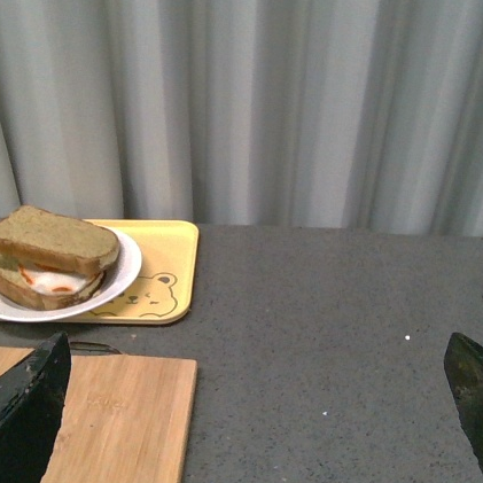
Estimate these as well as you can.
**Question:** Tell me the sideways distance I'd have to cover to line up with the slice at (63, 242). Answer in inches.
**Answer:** left: 6.9 inches

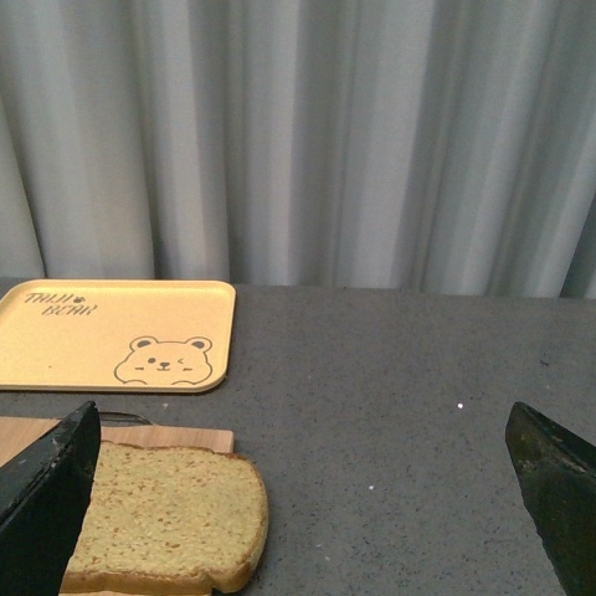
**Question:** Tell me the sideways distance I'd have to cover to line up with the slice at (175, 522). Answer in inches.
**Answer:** left: 2.5 inches

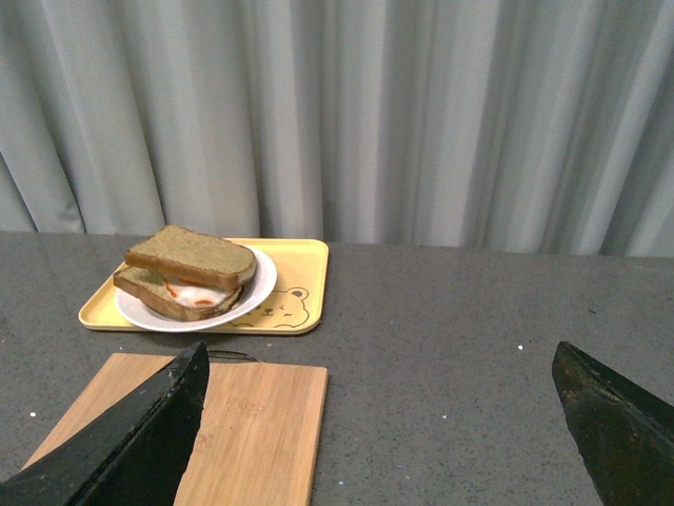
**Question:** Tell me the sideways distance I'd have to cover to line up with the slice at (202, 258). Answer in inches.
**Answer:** left: 6.9 inches

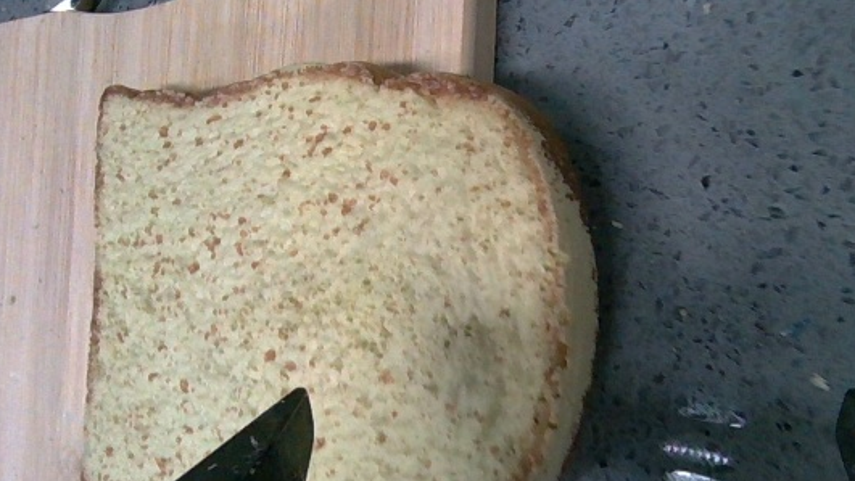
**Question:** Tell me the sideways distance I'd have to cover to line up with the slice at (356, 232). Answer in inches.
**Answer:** left: 1.6 inches

